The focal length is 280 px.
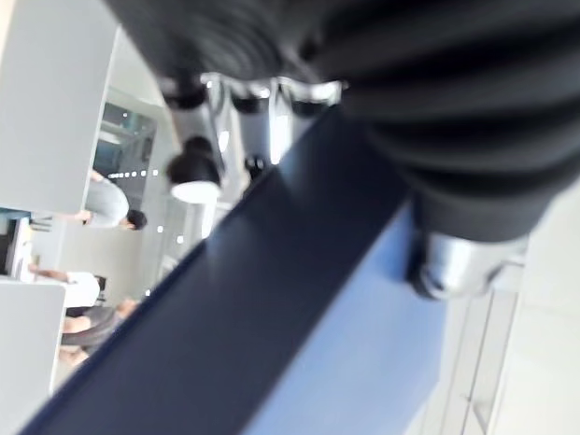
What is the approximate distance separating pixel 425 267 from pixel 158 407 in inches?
3.48

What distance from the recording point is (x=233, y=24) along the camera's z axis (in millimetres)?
57

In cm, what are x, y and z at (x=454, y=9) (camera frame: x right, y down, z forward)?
(2.3, -2.9, 3.9)

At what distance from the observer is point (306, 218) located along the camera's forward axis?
0.278 feet

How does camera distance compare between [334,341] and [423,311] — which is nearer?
[334,341]

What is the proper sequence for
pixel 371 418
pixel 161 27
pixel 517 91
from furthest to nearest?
pixel 371 418
pixel 161 27
pixel 517 91

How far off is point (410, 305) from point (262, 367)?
0.222 feet

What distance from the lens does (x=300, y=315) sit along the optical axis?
2.93 inches

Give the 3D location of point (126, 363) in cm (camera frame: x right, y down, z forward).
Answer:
(-4.4, 3.9, 7.6)

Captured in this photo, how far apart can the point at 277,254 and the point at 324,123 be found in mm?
45

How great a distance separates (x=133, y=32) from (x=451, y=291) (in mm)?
122

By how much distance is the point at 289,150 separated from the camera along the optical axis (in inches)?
3.68

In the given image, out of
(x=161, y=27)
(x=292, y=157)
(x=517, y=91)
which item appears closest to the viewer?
(x=517, y=91)

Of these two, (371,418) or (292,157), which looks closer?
(292,157)

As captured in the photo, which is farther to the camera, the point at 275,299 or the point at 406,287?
the point at 406,287

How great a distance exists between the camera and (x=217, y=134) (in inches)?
4.52

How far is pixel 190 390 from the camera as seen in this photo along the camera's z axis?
7.2cm

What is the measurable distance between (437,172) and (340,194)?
0.095ft

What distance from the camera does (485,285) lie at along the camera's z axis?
9.0cm

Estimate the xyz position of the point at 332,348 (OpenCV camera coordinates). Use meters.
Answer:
(0.012, 0.038, 0.080)

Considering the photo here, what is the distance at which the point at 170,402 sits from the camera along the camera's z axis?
0.072m

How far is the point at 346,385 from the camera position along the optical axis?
0.312 feet

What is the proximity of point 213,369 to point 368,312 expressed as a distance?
4.8 centimetres
